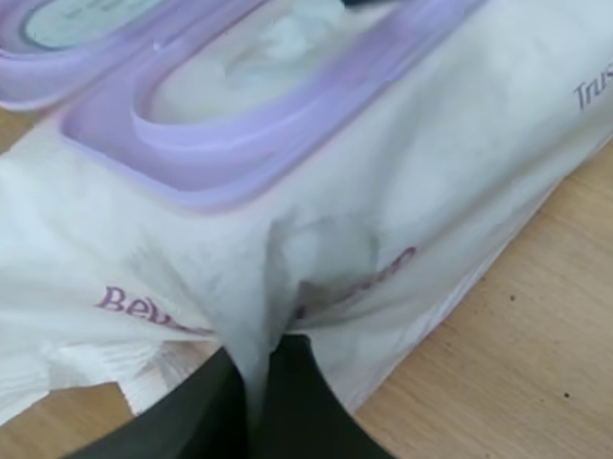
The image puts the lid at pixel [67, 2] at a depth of 17.5 centimetres.
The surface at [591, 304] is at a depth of 18.3 centimetres.
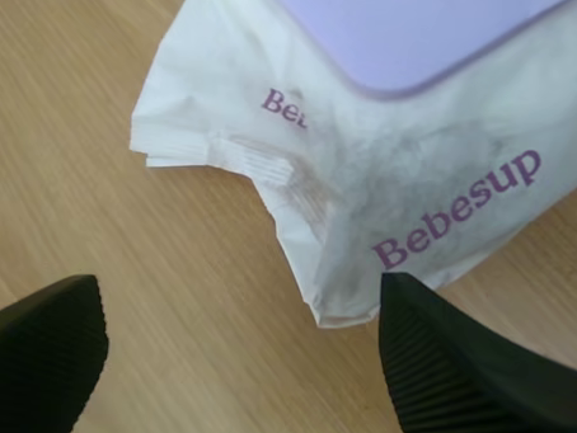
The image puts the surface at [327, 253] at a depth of 12.8 centimetres.
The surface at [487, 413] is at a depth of 6.5 centimetres.
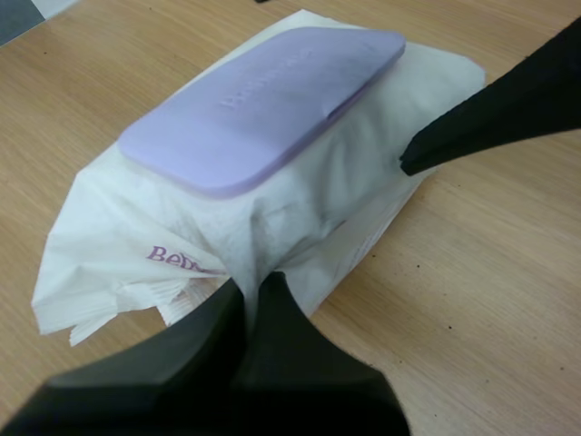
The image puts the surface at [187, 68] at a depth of 26.4 centimetres.
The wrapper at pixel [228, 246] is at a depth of 11.3 centimetres.
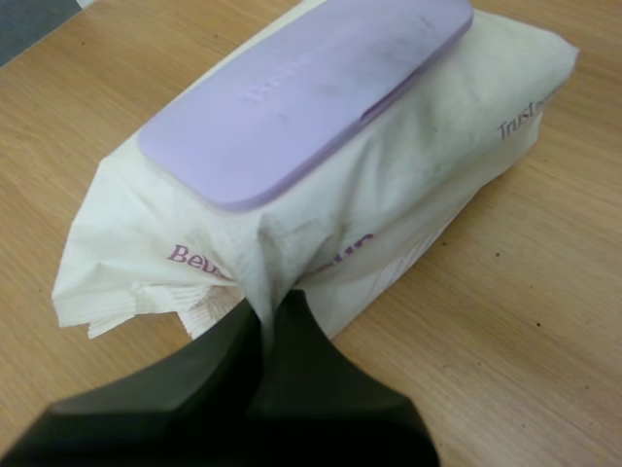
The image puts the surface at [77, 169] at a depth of 22.5 centimetres.
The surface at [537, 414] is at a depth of 14.5 centimetres.
